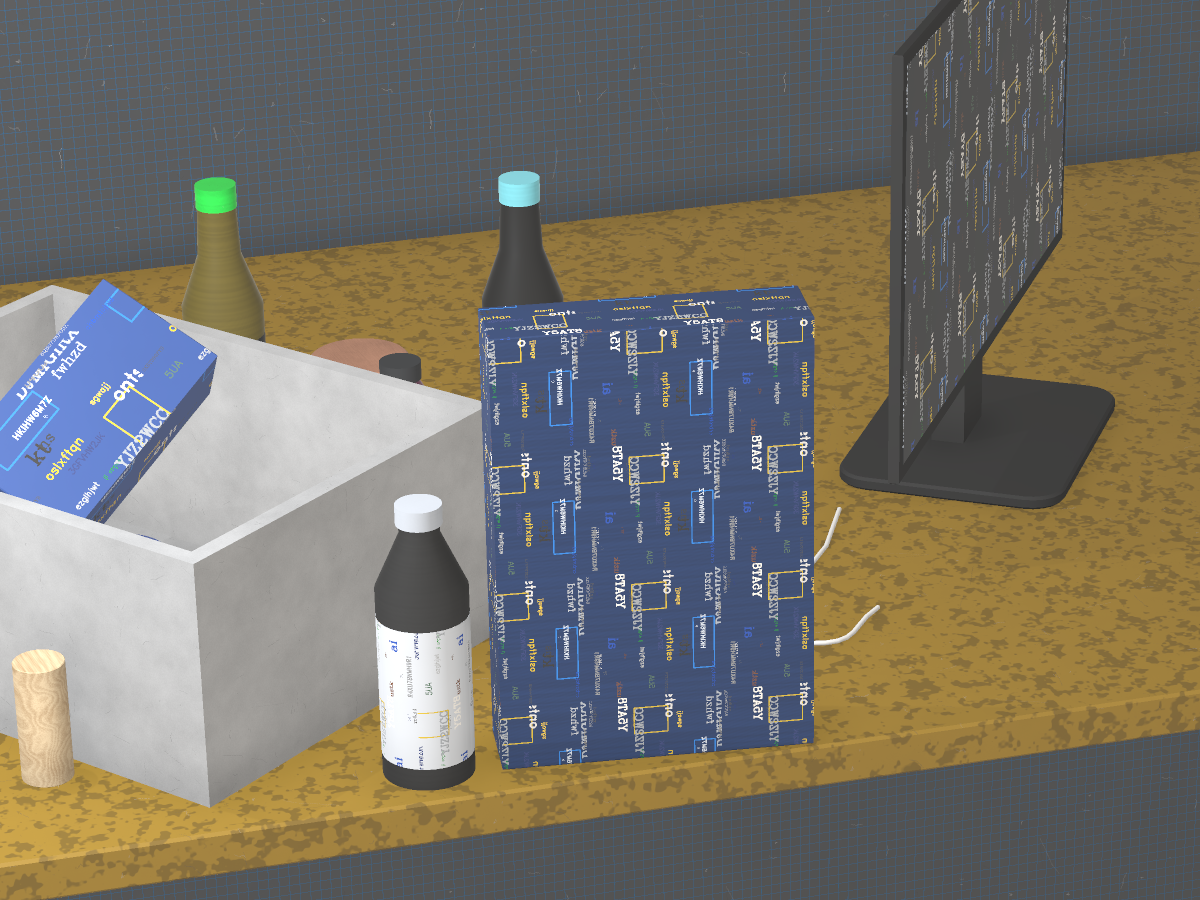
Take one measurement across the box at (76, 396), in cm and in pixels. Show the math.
Physical span ≈ 10.6 cm
Opposite edges: (33, 362), (154, 460)
Apparent span = √((154 − 33)² + (460 − 362)²) = 156 px
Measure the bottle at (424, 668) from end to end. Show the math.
Physical span ≈ 19.3 cm
Opposite edges: (417, 494), (430, 790)
Apparent span = √((430 − 417)² + (790 − 494)²) = 296 px
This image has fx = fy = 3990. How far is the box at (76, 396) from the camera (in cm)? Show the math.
Distance from the camera = focal length × physical span / apparent span = 3990 × 10.6 / 156 = 271.1 cm
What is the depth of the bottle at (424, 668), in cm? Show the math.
Distance from the camera = focal length × physical span / apparent span = 3990 × 19.3 / 296 = 260.2 cm
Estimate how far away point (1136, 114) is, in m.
3.57
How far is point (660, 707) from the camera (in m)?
2.55
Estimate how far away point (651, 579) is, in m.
2.51
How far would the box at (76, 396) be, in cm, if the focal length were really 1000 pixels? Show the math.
Distance from the camera = focal length × physical span / apparent span = 1000 × 10.6 / 156 = 67.9 cm
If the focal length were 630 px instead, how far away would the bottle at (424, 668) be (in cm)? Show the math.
Distance from the camera = focal length × physical span / apparent span = 630 × 19.3 / 296 = 41.1 cm
